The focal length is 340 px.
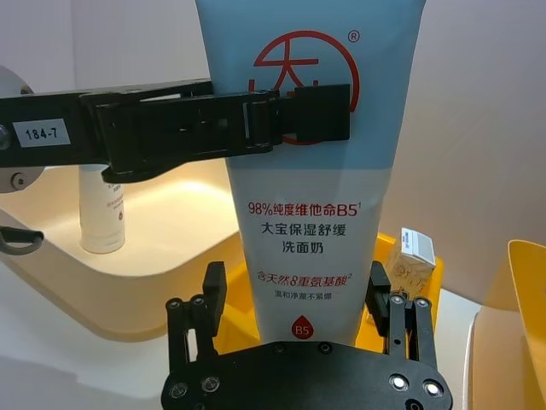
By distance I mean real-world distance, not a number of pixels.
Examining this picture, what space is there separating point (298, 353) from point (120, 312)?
223 mm

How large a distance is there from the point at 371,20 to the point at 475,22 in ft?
1.151

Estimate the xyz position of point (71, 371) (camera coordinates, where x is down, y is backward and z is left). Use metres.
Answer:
(0.136, -0.270, 0.165)

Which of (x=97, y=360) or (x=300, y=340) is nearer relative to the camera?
(x=300, y=340)

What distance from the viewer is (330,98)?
0.398 feet

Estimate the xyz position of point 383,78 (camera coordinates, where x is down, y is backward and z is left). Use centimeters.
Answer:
(-4.2, -10.9, -3.6)

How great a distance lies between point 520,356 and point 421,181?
26.3cm

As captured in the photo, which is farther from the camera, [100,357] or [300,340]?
[100,357]

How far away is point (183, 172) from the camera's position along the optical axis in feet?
2.001

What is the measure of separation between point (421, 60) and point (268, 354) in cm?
41.5

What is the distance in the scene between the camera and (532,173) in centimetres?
38.9

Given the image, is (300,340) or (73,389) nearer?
(300,340)

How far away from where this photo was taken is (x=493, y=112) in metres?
0.390

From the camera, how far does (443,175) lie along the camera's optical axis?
43.6 centimetres

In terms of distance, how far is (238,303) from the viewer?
320mm

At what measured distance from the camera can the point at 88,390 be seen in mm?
259

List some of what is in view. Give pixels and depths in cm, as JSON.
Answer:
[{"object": "tube", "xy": [307, 231], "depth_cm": 12.3}]

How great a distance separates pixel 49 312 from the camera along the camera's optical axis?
316 mm
